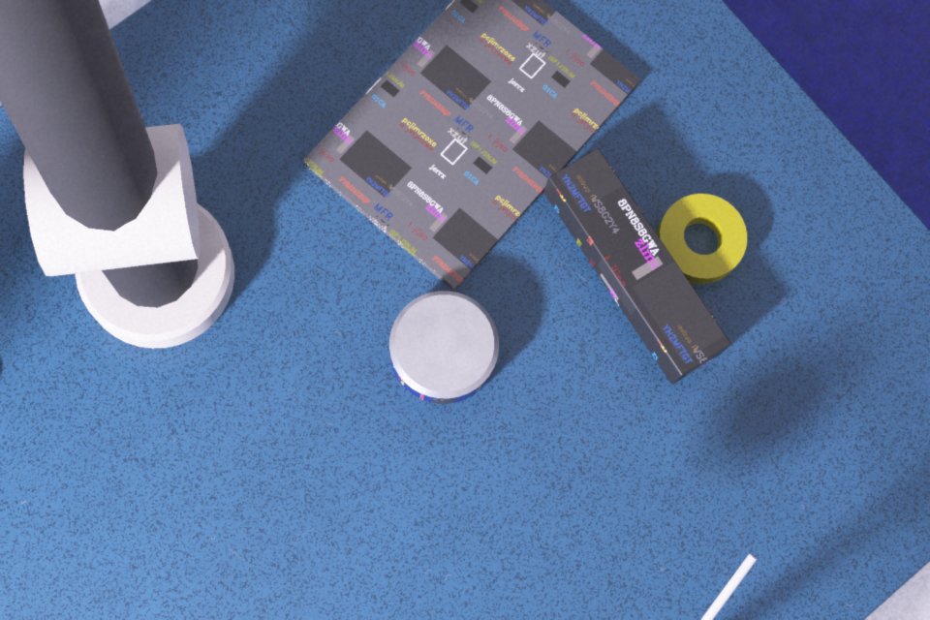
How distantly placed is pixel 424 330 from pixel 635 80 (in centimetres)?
28.0

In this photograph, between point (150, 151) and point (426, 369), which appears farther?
point (426, 369)

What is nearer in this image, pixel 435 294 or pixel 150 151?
pixel 150 151

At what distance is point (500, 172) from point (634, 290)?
0.149 metres

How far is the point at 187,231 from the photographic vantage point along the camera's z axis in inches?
38.52

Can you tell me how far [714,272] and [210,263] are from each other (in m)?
0.398

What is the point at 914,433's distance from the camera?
1.203 metres

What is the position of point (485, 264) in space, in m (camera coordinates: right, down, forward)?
(0.017, -0.036, 1.218)

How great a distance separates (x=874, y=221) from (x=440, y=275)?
0.361 metres

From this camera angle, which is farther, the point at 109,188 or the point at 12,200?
the point at 12,200

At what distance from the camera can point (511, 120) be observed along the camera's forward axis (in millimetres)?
1236

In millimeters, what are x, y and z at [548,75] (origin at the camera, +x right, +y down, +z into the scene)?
(69, -194, 1247)

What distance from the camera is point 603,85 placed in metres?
1.247

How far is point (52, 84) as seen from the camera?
0.790 m

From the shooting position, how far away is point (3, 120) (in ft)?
4.022

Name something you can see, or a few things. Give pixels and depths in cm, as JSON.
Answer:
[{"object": "box", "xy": [635, 266], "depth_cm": 118.0}, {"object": "can", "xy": [444, 347], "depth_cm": 116.5}]

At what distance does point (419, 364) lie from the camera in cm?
116.1

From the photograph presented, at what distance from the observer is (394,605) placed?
3.780 ft
